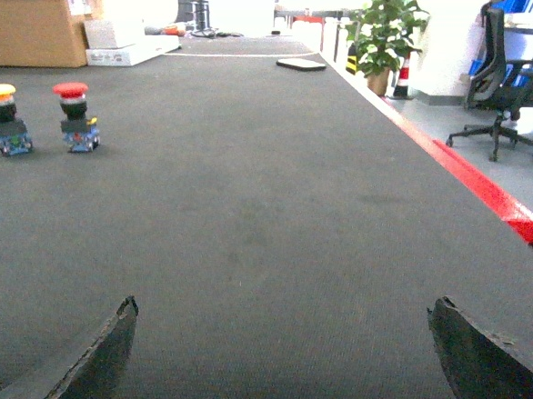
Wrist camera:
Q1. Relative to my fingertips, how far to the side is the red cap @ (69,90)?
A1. left by 0.224 m

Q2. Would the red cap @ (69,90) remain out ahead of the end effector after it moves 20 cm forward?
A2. yes

